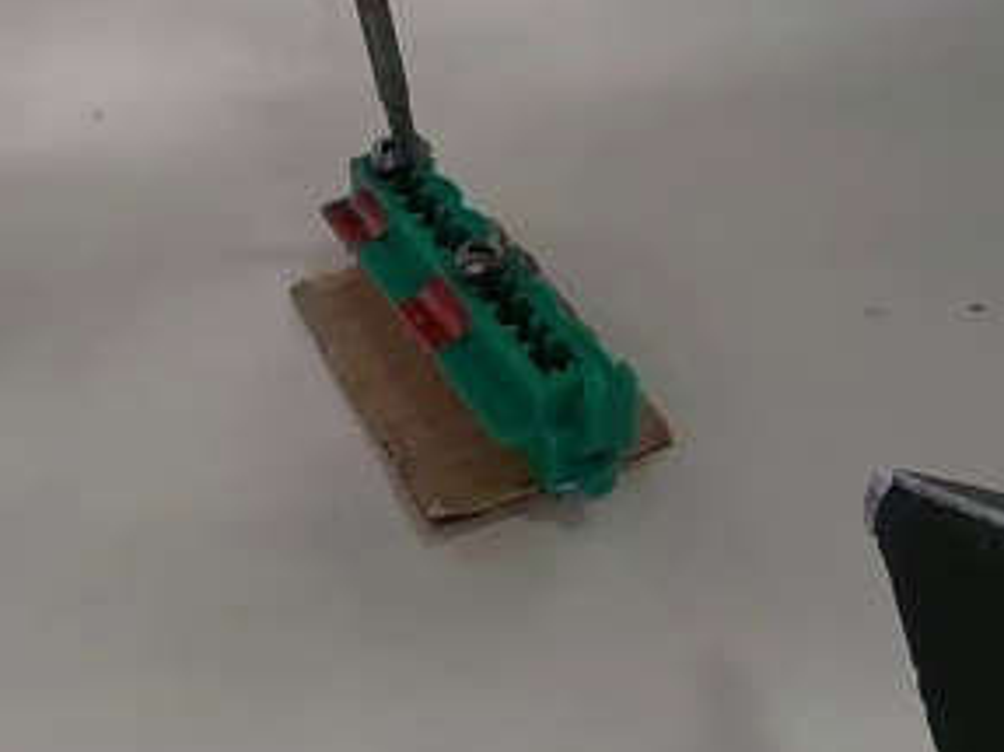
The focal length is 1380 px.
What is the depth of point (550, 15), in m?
0.187
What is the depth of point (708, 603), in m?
0.124
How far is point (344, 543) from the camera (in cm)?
13.4
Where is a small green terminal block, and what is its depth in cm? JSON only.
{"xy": [526, 365], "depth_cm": 13.3}
